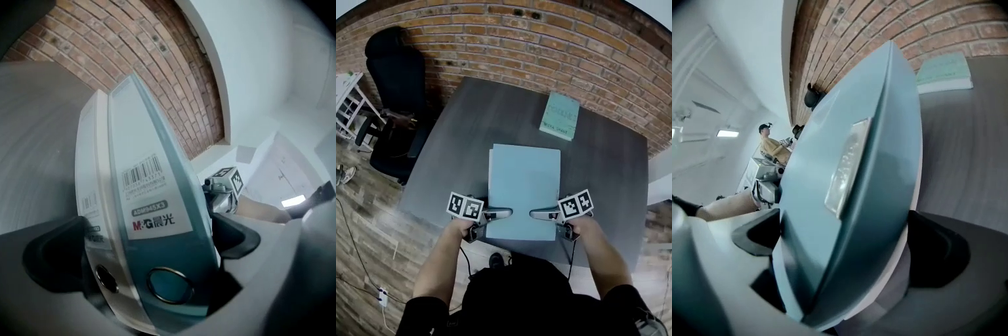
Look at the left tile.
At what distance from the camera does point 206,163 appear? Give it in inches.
Looks like 43.9 inches.
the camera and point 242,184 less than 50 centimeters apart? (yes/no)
Yes
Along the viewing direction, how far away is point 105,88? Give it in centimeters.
The depth is 37.7 centimeters.
